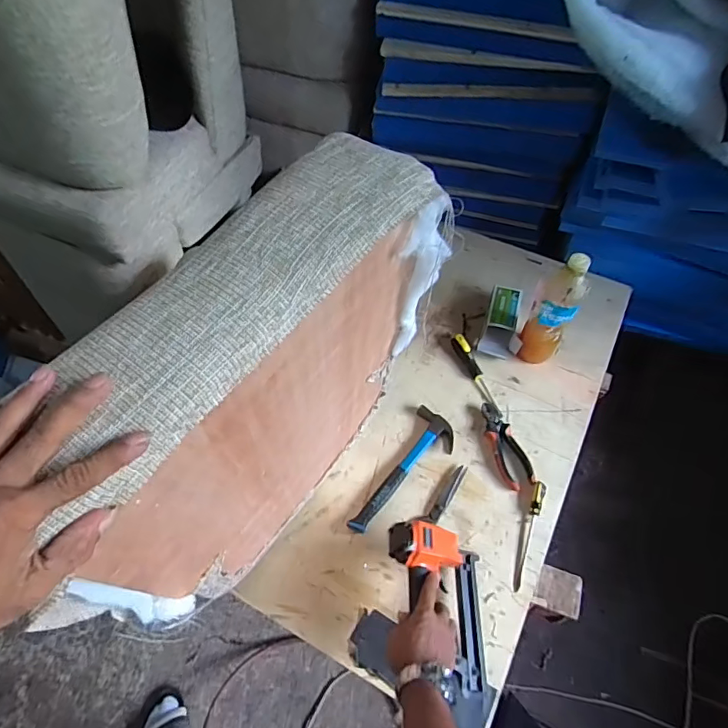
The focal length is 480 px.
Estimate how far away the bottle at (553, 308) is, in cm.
92.2
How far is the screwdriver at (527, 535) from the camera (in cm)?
81.9
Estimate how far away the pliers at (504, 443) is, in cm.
90.2
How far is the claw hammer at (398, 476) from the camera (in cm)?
87.7
